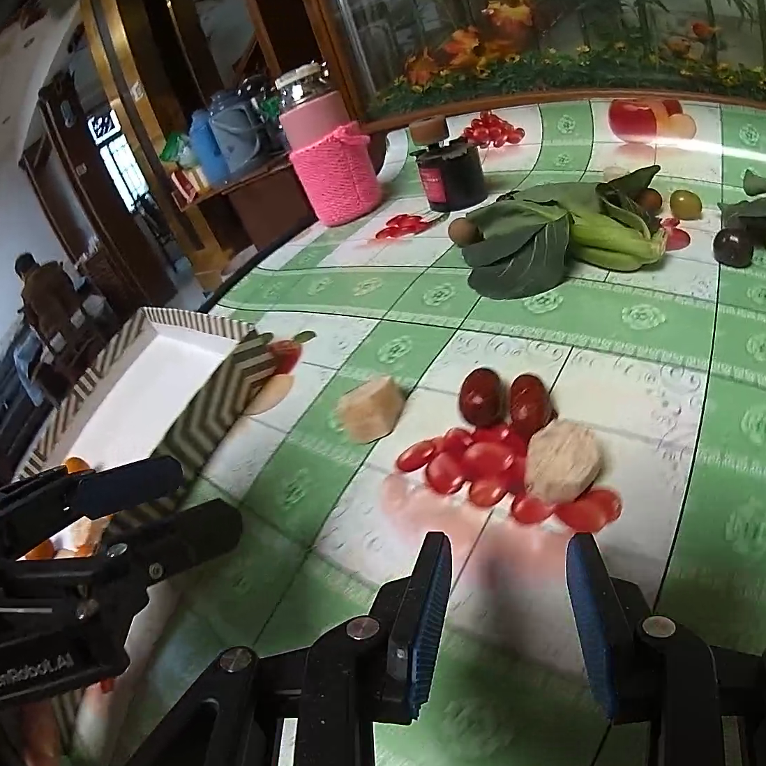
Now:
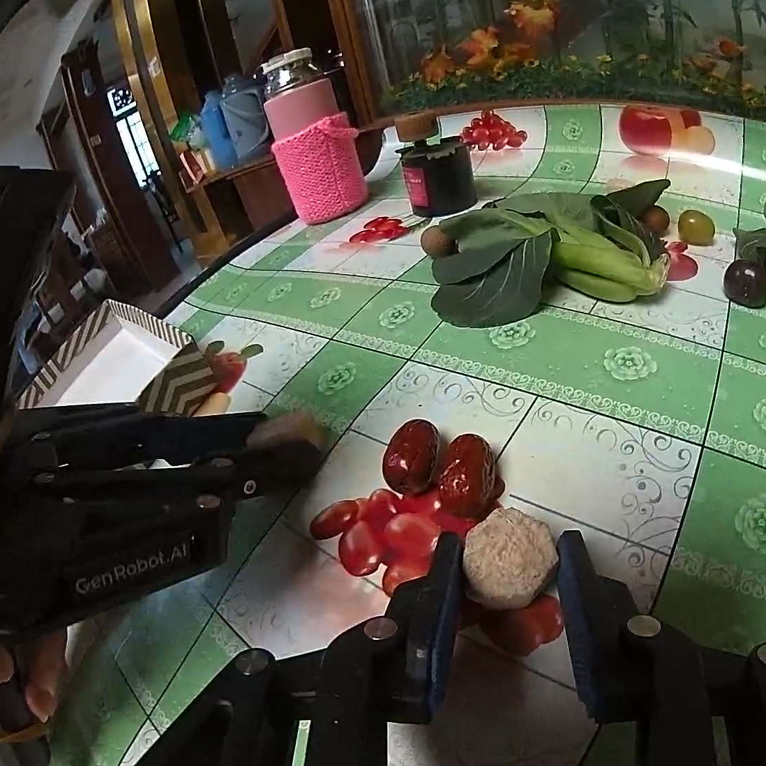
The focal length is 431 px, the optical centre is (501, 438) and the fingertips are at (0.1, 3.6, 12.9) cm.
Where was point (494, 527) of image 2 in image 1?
[552, 433]
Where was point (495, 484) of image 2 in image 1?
[551, 411]
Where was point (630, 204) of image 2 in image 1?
[627, 188]
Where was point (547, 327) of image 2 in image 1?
[571, 294]
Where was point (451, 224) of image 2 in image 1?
[477, 215]
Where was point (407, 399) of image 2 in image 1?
[464, 358]
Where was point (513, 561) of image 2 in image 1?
[566, 458]
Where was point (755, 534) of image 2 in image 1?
[758, 433]
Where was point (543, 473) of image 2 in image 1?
[586, 400]
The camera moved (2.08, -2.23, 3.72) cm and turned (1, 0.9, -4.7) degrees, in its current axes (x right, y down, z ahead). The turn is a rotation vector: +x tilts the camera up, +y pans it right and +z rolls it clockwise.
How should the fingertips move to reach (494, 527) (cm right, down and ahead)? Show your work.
In image 1: (552, 433)
Lens distortion: small
With the camera's turn undone = (552, 433) rotated by (-1, -0.9, 4.7) degrees = (545, 444)
Parallax in y = 444 − 527 = -83 px
Pixels from centre = 444 − 438 = 6 px
Depth = (focal length × move down − pixels from centre × move ahead) ÷ parallax = (431 × (-2.23) − 6 × 3.72) ÷ (-83) = (-961.13 − 22.32) ÷ (-83) = -983.45 ÷ (-83) = 11.8 cm
Right of the camera = (x − centre x) × depth ÷ focal length = (494 − 501) × 11.8 ÷ 431 = -0.2 cm
Down from the camera = (y − centre y) × depth ÷ focal length = (527 − 438) × 11.8 ÷ 431 = 2.4 cm
Offset = (right, down, depth) − fingertips = (-0.2, 2.4, 11.8) − (0.1, 3.6, 12.9) = (-0.3, -1.2, -1.1) cm
Between the fingers? maybe
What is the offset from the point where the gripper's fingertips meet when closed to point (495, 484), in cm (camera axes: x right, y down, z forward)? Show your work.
In image 1: (551, 411)
Lens distortion: small
With the camera's turn undone = (551, 411) rotated by (-1, -0.9, 4.7) degrees = (546, 422)
Parallax in y = 422 − 484 = -62 px
Pixels from centre = 422 − 438 = -16 px
Depth = (focal length × move down − pixels from centre × move ahead) ÷ parallax = (431 × (-2.23) − (-16) × 3.72) ÷ (-62) = (-961.13 − (-59.52)) ÷ (-62) = -901.61 ÷ (-62) = 14.5 cm
Right of the camera = (x − centre x) × depth ÷ focal length = (495 − 501) × 14.5 ÷ 431 = -0.2 cm
Down from the camera = (y − centre y) × depth ÷ focal length = (484 − 438) × 14.5 ÷ 431 = 1.5 cm
Offset = (right, down, depth) − fingertips = (-0.2, 1.5, 14.5) − (0.1, 3.6, 12.9) = (-0.3, -2.1, 1.6) cm
Between the fingers? no
